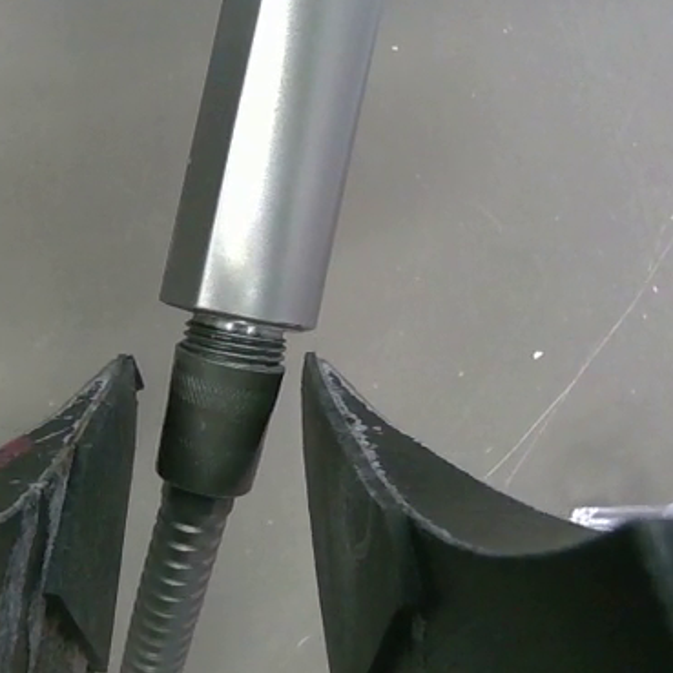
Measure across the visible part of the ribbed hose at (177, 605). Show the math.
True span: about 1.3 cm
Endpoints: (138, 595), (200, 611)
Span in pixels = sqrt((200 - 138)^2 + (611 - 595)^2) = 64 px
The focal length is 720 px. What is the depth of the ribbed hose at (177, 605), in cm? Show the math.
Distance = focal length * true span / span in pixels = 720 * 1.3 / 64 = 14.6 cm
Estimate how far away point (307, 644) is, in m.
0.271
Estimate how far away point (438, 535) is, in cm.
6.4
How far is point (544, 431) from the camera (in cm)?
34.6
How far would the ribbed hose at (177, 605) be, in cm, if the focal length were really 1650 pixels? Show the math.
Distance = focal length * true span / span in pixels = 1650 * 1.3 / 64 = 33.5 cm
